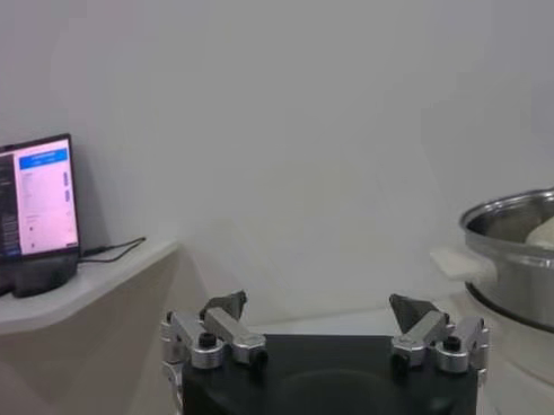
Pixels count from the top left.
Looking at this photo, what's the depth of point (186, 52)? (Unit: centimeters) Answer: roughly 72.0 centimeters
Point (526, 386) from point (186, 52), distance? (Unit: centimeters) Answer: roughly 73.0 centimeters
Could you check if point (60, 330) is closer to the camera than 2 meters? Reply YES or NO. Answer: YES
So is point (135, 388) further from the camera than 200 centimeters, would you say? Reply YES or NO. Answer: NO
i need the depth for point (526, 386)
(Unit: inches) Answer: roughly 13.0 inches
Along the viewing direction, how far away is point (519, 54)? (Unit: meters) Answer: roughly 0.592 meters
